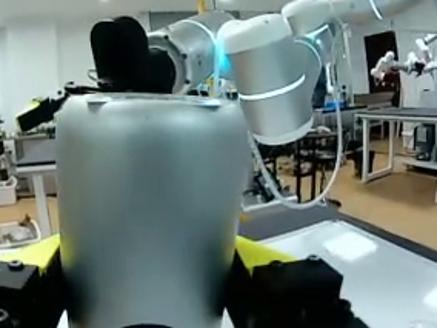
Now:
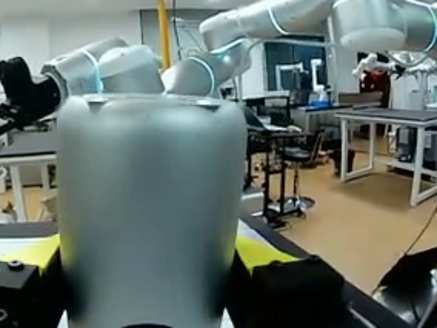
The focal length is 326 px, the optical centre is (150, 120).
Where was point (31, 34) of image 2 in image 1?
[38, 38]
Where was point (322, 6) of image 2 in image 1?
out of view
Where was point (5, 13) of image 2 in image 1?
[11, 16]
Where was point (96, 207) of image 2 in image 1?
moved
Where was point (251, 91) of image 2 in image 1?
hidden
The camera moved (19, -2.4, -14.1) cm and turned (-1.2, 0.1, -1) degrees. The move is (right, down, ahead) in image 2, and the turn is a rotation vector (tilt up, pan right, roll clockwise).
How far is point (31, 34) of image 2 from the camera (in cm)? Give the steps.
Same point in image 1: (38, 38)
Lens distortion: too large to triangulate
Depth by eye ~ 488.1 cm
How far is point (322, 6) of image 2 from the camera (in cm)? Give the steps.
Same point in image 1: out of view, so can't triangulate
Depth by eye ~ 57.1 cm
